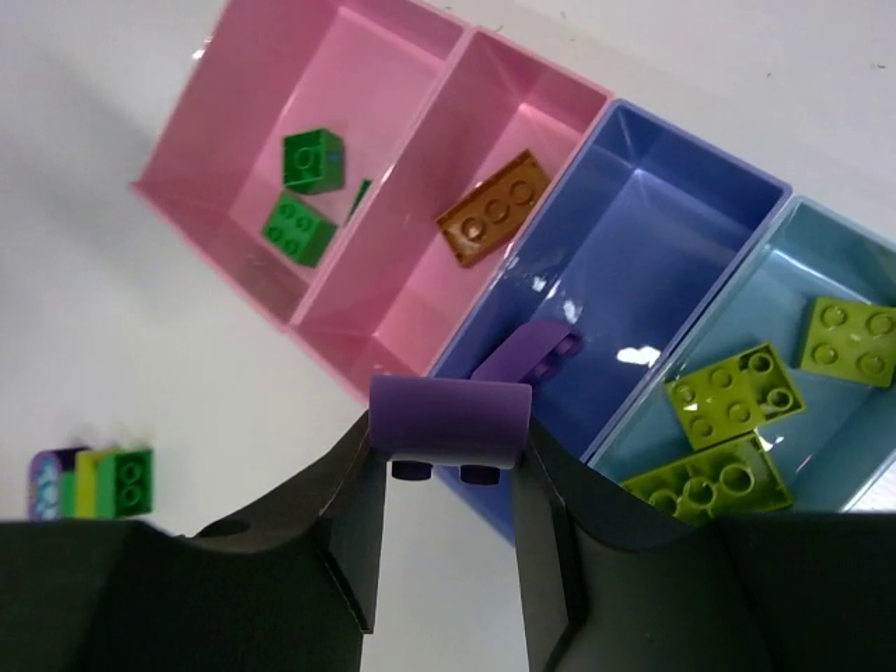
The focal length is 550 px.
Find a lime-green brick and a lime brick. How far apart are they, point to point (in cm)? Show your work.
Lime-green brick: at (742, 392), depth ≈ 23.5 cm
Lime brick: at (850, 336), depth ≈ 21.9 cm
Difference across the image ≈ 4.3 cm
Depth difference = 23.5 − 21.9 = 1.6 cm
Straight-line distance = √(difference across the image² + depth difference²) = √(4.3² + 1.6²) = 4.6 cm
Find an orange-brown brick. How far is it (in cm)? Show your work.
Location: (486, 217)
Edge pixels: (451, 244), (545, 173)
Size in pixels = √((545 − 451)² + (244 − 173)²) = 118 px
Actual size ≈ 6.2 cm
Depth = focal length × actual size / size in pixels = 550 × 6.2 / 118 = 28.9 cm
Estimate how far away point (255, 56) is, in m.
0.329
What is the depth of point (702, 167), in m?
0.220
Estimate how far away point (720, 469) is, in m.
0.236
